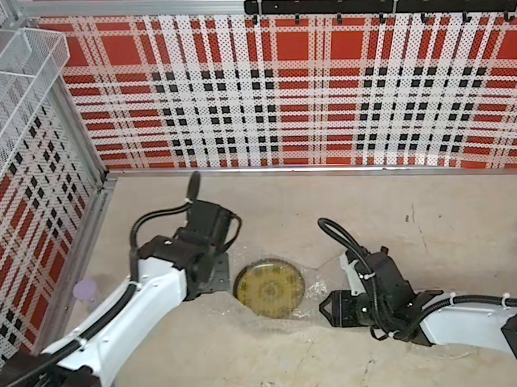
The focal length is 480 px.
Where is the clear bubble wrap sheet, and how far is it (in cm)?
(276, 371), 90.3 cm
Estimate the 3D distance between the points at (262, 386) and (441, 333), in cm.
37.9
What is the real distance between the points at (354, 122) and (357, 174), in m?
0.164
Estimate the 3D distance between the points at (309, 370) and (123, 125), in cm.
73.4
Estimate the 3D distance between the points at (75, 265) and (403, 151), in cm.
85.6
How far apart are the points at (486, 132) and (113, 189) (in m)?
0.956
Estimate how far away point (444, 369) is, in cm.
90.0
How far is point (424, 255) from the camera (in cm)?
108.2
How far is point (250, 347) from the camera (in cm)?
91.8
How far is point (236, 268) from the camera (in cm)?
104.4
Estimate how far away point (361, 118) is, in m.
1.178
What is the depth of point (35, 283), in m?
0.994
